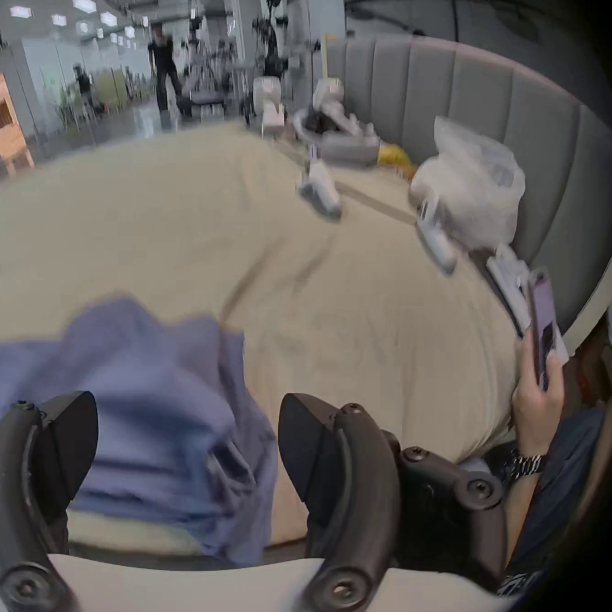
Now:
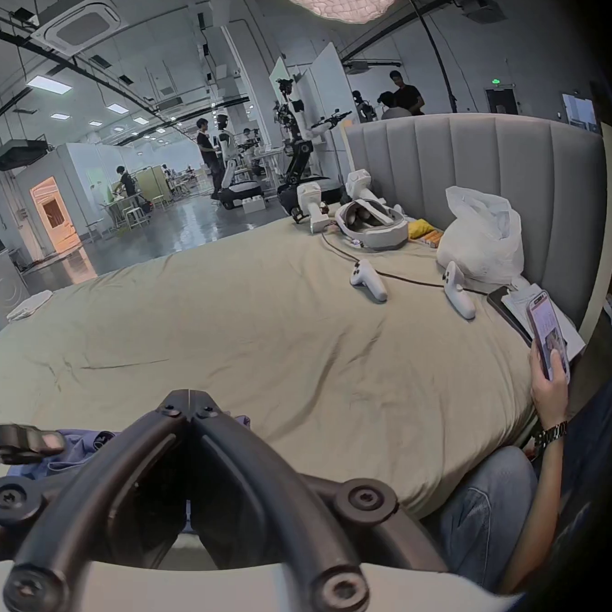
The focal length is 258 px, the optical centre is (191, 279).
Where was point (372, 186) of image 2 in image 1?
[343, 100]
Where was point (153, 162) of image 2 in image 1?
[115, 64]
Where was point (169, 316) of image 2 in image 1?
[69, 208]
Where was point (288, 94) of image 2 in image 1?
[273, 8]
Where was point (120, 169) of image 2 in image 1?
[77, 68]
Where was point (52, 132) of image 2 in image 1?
[8, 28]
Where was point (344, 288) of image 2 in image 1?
[287, 194]
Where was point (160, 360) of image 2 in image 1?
[41, 260]
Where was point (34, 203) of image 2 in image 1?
out of view
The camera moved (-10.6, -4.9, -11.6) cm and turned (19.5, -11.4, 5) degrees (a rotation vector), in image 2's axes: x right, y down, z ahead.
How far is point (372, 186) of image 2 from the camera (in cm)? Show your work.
Same point in image 1: (343, 100)
Lens distortion: too large to triangulate
Depth by eye ≈ 84.7 cm
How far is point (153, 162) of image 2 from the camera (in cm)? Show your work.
Same point in image 1: (115, 64)
Lens distortion: too large to triangulate
Depth by eye ≈ 693.3 cm
